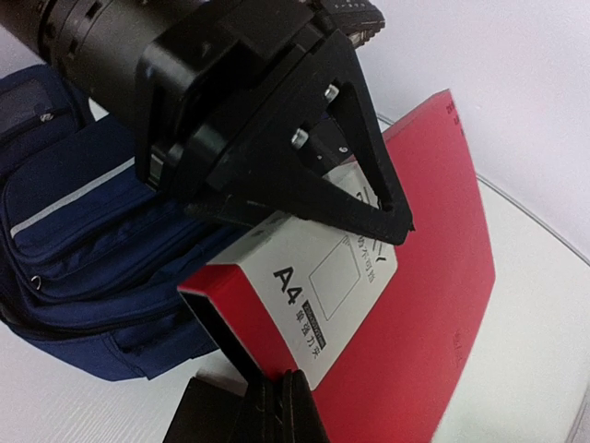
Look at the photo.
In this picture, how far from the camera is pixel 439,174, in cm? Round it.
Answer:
The camera is 17 centimeters from pixel 439,174.
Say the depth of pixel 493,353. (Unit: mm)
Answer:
Maybe 279 millimeters.
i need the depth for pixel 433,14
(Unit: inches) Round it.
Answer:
Depth: 14 inches.
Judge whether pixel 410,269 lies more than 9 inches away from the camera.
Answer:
nope
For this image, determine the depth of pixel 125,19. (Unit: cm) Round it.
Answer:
I'd estimate 7 centimeters.
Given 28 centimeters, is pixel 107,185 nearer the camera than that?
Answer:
yep
